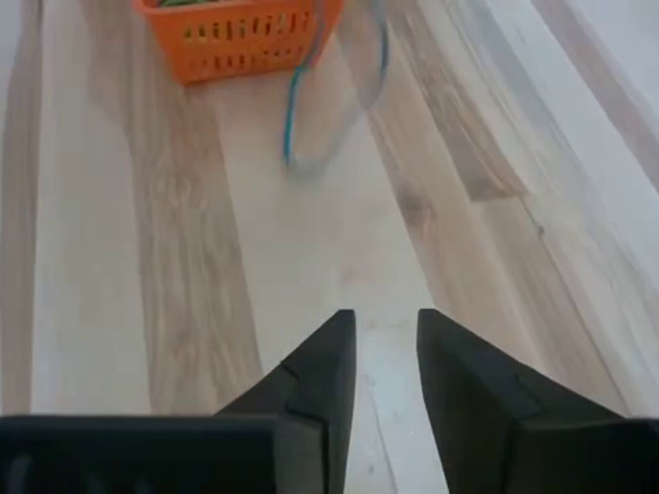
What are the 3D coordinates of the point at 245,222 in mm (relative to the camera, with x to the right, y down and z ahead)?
(-42, -12, 227)

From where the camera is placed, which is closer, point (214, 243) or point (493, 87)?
point (214, 243)

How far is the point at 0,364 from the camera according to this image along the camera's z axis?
0.182 metres

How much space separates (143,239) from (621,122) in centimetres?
31.7

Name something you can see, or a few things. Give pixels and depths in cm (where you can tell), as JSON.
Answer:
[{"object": "bin", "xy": [240, 34], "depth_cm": 24.1}, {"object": "hanging blue band", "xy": [331, 96]}]

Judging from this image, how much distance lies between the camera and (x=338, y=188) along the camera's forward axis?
24.4 centimetres

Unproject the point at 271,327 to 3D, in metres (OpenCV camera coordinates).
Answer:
(-0.026, 0.037, 0.203)

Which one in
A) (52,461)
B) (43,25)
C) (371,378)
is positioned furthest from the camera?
(43,25)

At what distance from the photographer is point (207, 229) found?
222 millimetres

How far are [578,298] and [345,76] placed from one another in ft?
0.629

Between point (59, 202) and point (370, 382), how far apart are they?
0.559 ft

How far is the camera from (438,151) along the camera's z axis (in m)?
0.267

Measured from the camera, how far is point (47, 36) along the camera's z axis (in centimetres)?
26.7

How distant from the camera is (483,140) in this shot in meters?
0.276

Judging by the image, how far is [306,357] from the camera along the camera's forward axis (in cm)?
7.8

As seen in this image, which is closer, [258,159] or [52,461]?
[52,461]

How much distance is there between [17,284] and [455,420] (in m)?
0.199

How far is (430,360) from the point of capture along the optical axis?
0.092m
